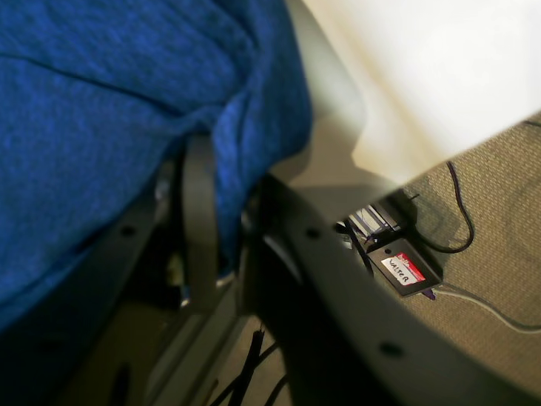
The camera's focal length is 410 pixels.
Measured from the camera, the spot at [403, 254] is 0.891 m away.
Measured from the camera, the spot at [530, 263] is 0.865 m away.
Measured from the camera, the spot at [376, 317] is 0.065 m away.
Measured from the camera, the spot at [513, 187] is 0.810 m away.
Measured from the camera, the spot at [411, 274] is 0.909 m away.
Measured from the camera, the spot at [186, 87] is 0.105 m away.
